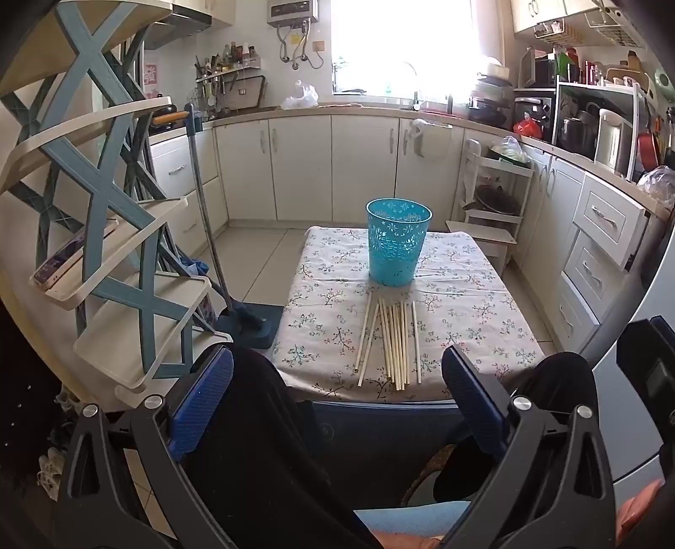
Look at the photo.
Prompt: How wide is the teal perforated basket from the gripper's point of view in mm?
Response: approximately 111 mm

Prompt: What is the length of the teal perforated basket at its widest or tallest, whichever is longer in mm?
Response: approximately 196 mm

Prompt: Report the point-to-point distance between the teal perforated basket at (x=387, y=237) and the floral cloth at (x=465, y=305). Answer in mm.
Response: approximately 222 mm

